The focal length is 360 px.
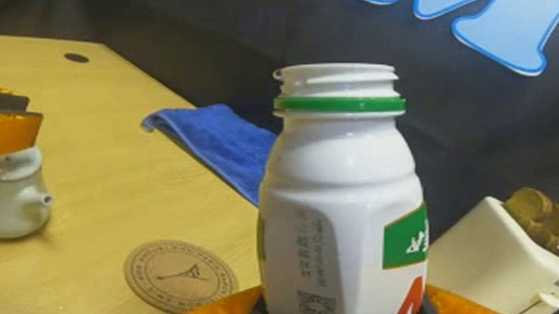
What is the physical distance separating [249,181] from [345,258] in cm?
28.7

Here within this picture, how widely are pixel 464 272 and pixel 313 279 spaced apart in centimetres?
30.7

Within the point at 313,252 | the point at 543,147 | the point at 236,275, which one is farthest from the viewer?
the point at 543,147

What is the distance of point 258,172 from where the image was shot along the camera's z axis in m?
0.398

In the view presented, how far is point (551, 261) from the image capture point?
23.5cm

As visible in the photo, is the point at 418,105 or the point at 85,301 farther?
the point at 418,105

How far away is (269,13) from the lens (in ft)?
1.848

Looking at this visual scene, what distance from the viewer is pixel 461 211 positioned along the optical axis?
1.531ft

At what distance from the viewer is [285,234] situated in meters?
0.100

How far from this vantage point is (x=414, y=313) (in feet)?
0.359

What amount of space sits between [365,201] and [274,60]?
518 mm

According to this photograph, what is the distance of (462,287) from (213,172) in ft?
0.971

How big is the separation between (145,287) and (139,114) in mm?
278

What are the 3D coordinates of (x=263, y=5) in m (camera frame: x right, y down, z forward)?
(-0.034, -0.294, 0.566)

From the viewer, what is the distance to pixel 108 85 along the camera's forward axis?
0.449m

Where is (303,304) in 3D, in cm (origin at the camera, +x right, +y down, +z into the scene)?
(0.7, 5.2, 10.4)

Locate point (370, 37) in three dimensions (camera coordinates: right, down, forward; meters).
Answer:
(0.129, -0.205, 0.496)

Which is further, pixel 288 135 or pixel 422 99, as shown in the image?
pixel 422 99

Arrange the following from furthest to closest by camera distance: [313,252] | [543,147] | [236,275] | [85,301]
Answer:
[543,147]
[236,275]
[85,301]
[313,252]

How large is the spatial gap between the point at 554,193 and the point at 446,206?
169 mm

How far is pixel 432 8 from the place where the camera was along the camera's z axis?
447mm

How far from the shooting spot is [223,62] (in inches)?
24.23

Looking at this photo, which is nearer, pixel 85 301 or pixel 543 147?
pixel 85 301
